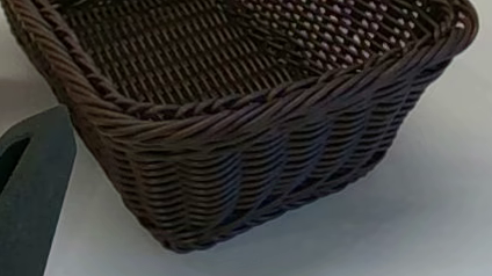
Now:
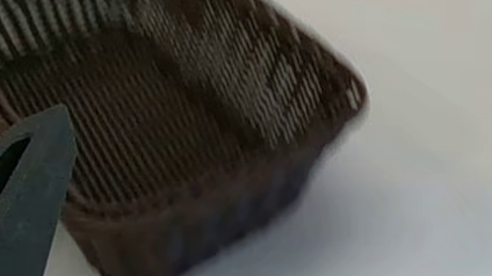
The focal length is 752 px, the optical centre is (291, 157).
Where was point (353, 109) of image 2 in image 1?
[461, 40]
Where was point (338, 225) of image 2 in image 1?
[427, 192]
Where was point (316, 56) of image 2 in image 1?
out of view
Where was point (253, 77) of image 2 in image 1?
[335, 15]
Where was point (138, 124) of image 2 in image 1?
[198, 68]
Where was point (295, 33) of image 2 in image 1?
out of view
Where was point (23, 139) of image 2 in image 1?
on the gripper
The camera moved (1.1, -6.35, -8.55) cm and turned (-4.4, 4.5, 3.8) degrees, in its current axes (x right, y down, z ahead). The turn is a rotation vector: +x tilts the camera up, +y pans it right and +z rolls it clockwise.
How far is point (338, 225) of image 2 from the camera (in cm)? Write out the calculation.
In image 1: (427, 192)
Lens distortion: small
Without the rotation = (427, 192) rotated by (4.4, -4.5, -3.8) degrees = (367, 127)
Disparity in y = 127 - 225 = -98 px
Pixels from centre = 127 - 157 = -30 px
Depth = (focal length · move down - pixels from centre · move ahead) / disparity = (752 · (-6.35) - (-30) · (-8.55)) / (-98) = (-4775.2 - 256.5) / (-98) = -5031.7 / (-98) = 51.3 cm
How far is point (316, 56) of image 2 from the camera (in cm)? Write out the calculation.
In image 1: out of view, so can't triangulate
Depth ≈ 47.5 cm
